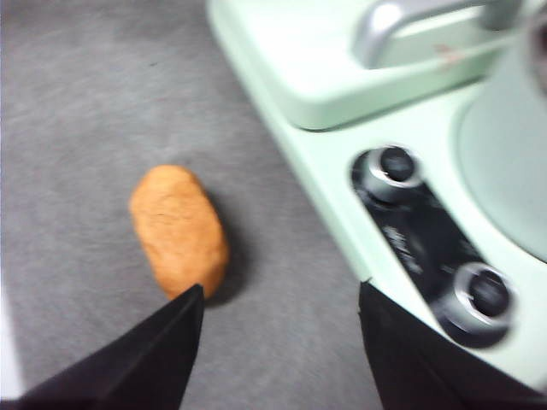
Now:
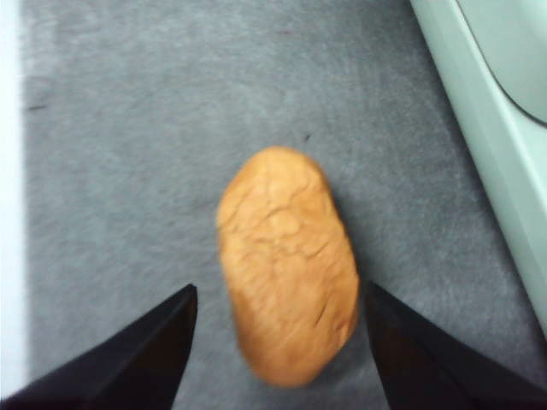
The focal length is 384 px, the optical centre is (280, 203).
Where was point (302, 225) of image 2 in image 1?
[182, 202]
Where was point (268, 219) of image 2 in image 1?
[161, 202]
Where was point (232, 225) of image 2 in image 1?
[140, 209]
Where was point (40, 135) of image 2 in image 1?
out of view
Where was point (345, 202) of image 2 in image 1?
[219, 196]
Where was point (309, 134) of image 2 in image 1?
[189, 159]
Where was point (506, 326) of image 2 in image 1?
[324, 249]
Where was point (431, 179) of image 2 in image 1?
[269, 174]
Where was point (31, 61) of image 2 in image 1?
out of view
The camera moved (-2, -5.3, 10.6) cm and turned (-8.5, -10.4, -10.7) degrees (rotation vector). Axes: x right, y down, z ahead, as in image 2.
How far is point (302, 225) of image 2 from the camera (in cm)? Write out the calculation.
In image 1: (182, 202)
Lens distortion: small
Corrected for the turn = (182, 202) rotated by (8.5, 10.4, 10.7) degrees = (260, 134)
Disparity in y = 134 - 225 = -91 px
Pixels from centre = 134 - 203 = -69 px
Depth = (focal length · move down - pixels from centre · move ahead) / disparity = (384 · (-5.3) - (-69) · 10.6) / (-91) = (-2035.2 - (-731.4)) / (-91) = -1303.8 / (-91) = 14.3 cm
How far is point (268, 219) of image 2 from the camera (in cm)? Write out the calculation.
In image 1: (161, 202)
Lens distortion: small
Corrected for the turn = (161, 202) rotated by (8.5, 10.4, 10.7) degrees = (240, 131)
Disparity in y = 131 - 219 = -88 px
Pixels from centre = 131 - 203 = -72 px
Depth = (focal length · move down - pixels from centre · move ahead) / disparity = (384 · (-5.3) - (-72) · 10.6) / (-88) = (-2035.2 - (-763.2)) / (-88) = -1272 / (-88) = 14.5 cm
